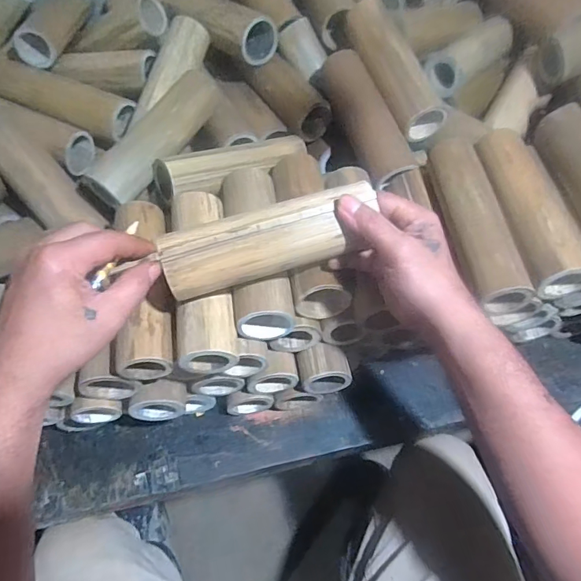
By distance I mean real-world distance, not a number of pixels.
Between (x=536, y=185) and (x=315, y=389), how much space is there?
0.296 m

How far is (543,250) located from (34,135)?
55.7 cm

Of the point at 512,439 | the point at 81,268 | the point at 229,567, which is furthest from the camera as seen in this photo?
the point at 229,567

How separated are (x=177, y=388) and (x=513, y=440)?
30.6 cm

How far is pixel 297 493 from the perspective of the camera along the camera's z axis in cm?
95.5

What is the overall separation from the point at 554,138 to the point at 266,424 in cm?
43.9

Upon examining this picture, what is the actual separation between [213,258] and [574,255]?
31.0cm

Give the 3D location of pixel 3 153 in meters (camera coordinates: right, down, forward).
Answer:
(-0.320, -0.152, 0.516)

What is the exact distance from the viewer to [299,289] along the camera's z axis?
1.399 feet

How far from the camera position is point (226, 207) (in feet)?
1.611

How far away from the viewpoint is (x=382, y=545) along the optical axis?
0.523 meters

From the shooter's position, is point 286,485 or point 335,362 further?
point 286,485

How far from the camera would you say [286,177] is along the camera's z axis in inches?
19.55

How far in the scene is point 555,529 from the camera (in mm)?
315

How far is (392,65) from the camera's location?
0.529 m

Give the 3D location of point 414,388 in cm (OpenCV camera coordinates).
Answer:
(15.1, 11.9, 56.2)

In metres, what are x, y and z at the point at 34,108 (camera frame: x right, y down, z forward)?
(-0.322, -0.229, 0.585)

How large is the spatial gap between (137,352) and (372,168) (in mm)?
317

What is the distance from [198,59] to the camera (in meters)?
0.590

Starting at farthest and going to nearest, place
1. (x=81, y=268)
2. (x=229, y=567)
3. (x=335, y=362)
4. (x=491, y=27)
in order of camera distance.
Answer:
(x=229, y=567)
(x=491, y=27)
(x=335, y=362)
(x=81, y=268)

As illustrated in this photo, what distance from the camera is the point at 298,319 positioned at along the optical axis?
0.444m
